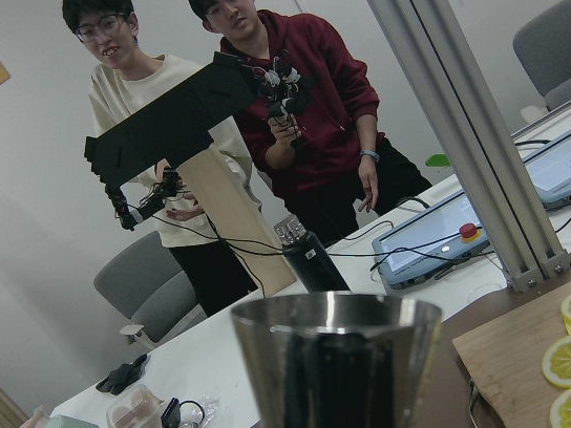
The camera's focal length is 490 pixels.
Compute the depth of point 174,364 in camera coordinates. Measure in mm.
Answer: 1200mm.
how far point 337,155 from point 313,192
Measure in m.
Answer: 0.148m.
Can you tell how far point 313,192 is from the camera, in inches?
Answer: 65.0in.
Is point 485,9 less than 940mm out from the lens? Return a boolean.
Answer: False
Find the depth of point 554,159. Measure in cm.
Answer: 94.4cm.
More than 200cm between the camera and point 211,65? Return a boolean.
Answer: False
